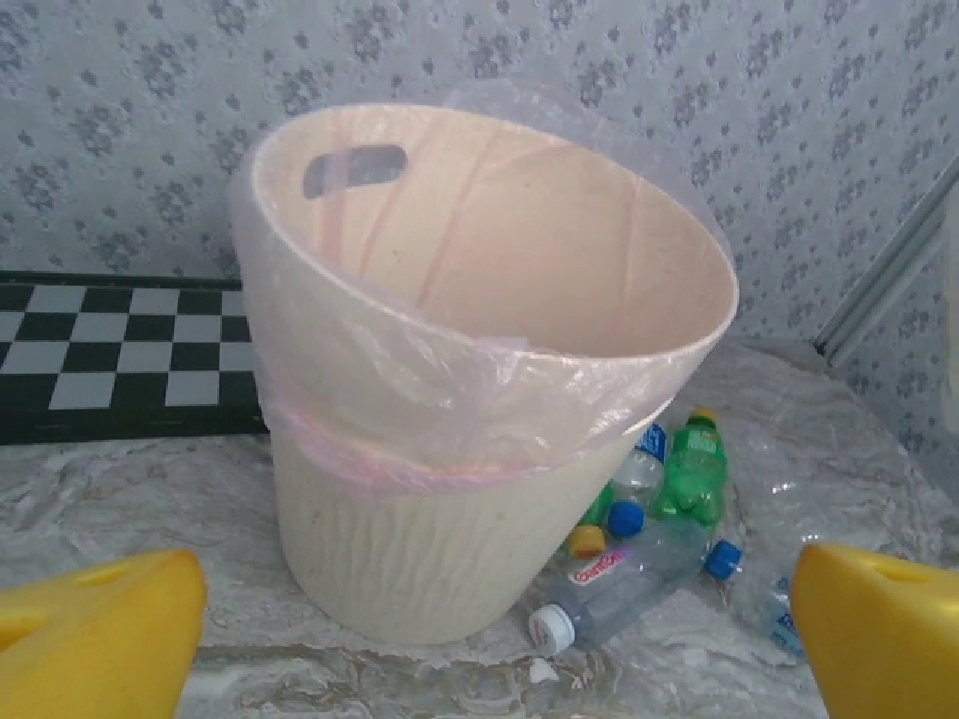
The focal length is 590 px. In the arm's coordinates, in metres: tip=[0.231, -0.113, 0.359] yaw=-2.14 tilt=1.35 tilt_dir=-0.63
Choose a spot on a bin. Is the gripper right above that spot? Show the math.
Bin: at (481, 303)
Going straight down, the gripper lands: below the image
Offset right in the image: about 0.040 m
Offset up in the image: about 0.368 m
Image right, in the arm's axes = (cos(yaw), sin(yaw)) = (cos(-2.14), sin(-2.14)) = (-0.539, -0.842)
Image up, in the arm's axes = (-sin(yaw), cos(yaw)) = (0.842, -0.539)
Move = offset right * image right + offset up * image up = 0.040 * (-0.539, -0.842) + 0.368 * (0.842, -0.539) = (0.288, -0.232) m
New position = tip + move = (0.231, -0.113) + (0.288, -0.232) = (0.519, -0.345) m
Length of the move = sqrt(0.288^2 + (-0.232)^2) = 0.370 m
Lined up (within 0.02 m)? 0.370 >= 0.02, so no
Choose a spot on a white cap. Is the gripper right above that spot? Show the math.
White cap: at (550, 625)
Going straight down, the gripper lands: below the image
Offset right in the image: about 0.124 m
Offset up in the image: about 0.157 m
Image right, in the arm's axes = (cos(yaw), sin(yaw)) = (cos(-2.14), sin(-2.14)) = (-0.539, -0.842)
Image up, in the arm's axes = (-sin(yaw), cos(yaw)) = (0.842, -0.539)
Move = offset right * image right + offset up * image up = 0.124 * (-0.539, -0.842) + 0.157 * (0.842, -0.539) = (0.065, -0.189) m
New position = tip + move = (0.231, -0.113) + (0.065, -0.189) = (0.296, -0.302) m
Length of the move = sqrt(0.065^2 + (-0.189)^2) = 0.200 m
Lined up (within 0.02 m)? 0.200 >= 0.02, so no
